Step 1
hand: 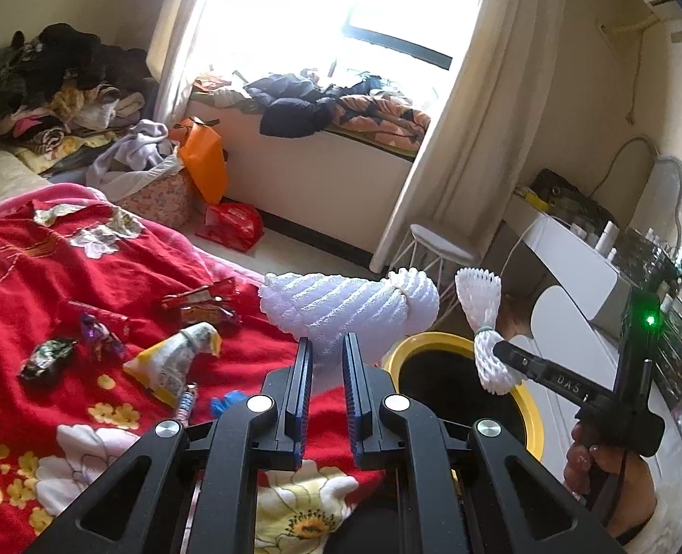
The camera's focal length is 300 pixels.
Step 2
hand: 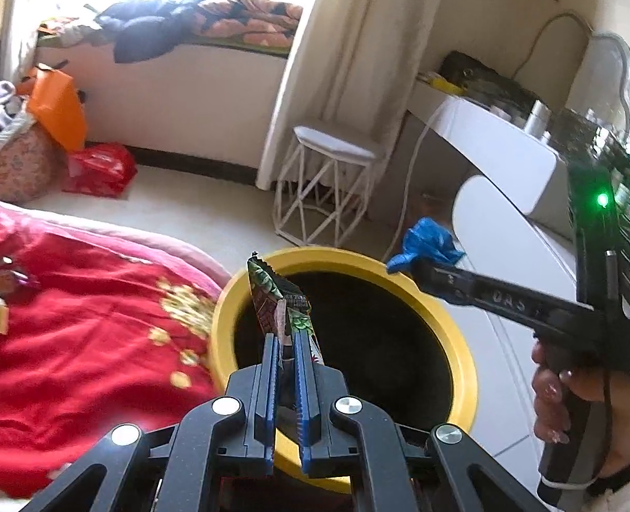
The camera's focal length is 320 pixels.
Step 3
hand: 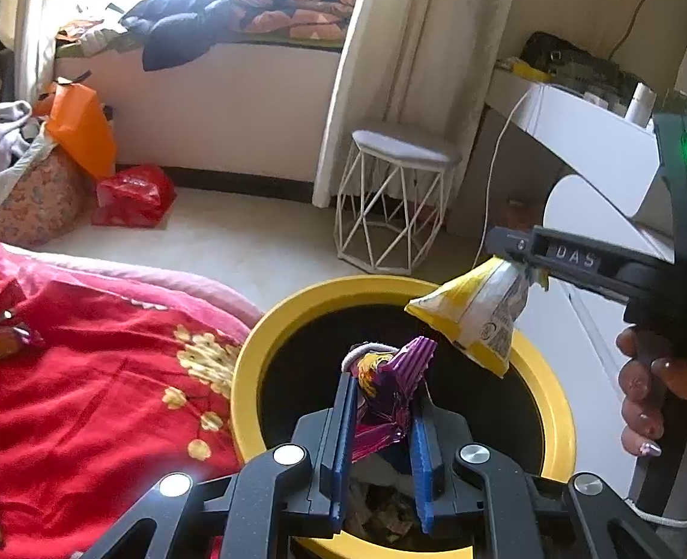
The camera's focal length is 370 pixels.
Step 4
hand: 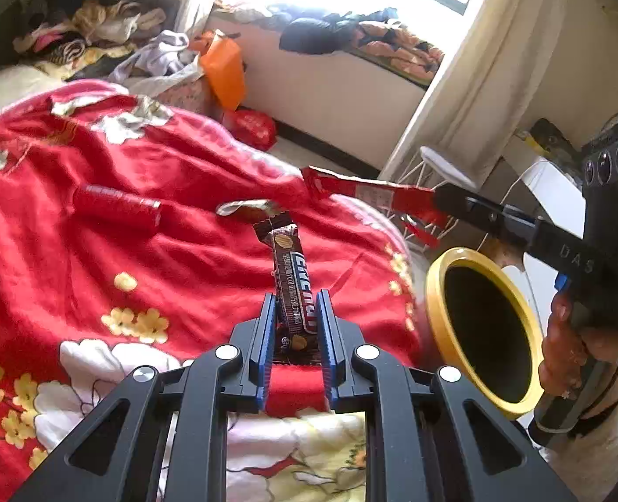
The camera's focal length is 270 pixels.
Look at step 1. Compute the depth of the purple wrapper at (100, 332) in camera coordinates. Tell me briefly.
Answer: Estimated at 0.213 metres.
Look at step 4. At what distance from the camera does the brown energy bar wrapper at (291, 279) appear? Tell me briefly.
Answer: That's 0.122 metres.
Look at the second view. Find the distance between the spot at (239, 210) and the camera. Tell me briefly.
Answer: It's roughly 1.362 metres from the lens.
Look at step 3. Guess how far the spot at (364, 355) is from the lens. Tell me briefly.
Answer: It's 0.116 metres away.
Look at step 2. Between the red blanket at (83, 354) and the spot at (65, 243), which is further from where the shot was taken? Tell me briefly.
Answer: That would be the spot at (65, 243).
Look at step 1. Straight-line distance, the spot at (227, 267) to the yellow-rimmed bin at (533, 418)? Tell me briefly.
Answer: That's roughly 0.533 metres.
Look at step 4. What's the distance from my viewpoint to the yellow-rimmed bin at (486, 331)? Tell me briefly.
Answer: 0.395 metres.
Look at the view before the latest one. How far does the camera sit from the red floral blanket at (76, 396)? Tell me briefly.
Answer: 0.214 metres, roughly.
